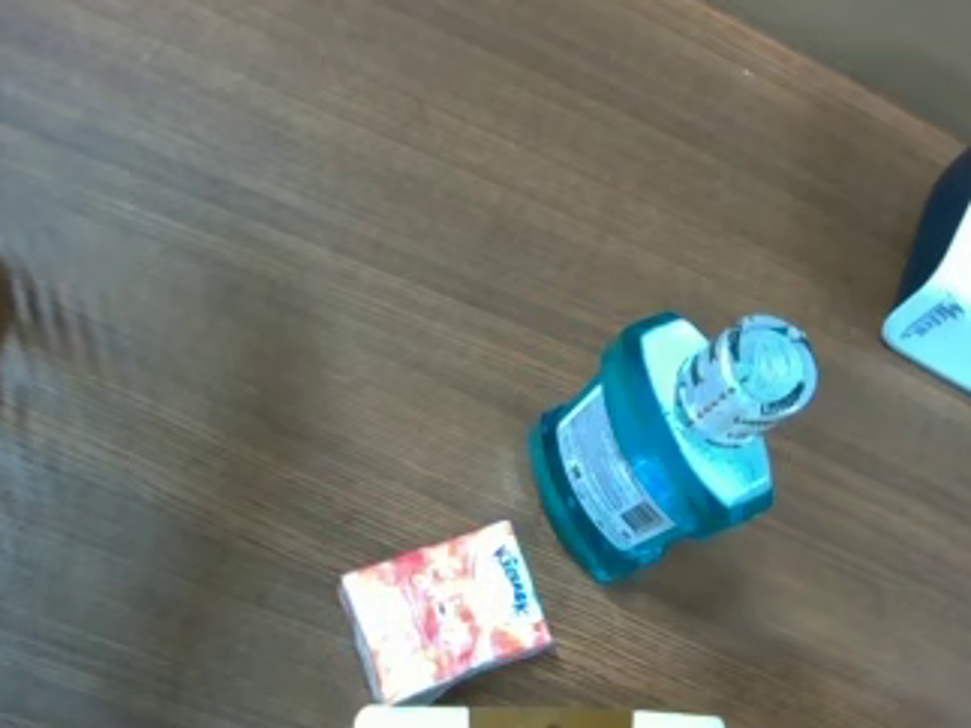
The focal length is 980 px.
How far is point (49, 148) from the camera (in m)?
0.425
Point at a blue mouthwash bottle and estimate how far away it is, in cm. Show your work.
Pixel: (650, 449)
Opposite edges: (631, 329), (724, 528)
Size in pixels = sqrt((724 - 631)^2 + (528 - 329)^2) = 220 px
Real size ≈ 7.2 cm
Depth = focal length * real size / size in pixels = 980 * 7.2 / 220 = 32.1 cm
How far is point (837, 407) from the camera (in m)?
0.492
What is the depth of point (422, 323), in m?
0.447
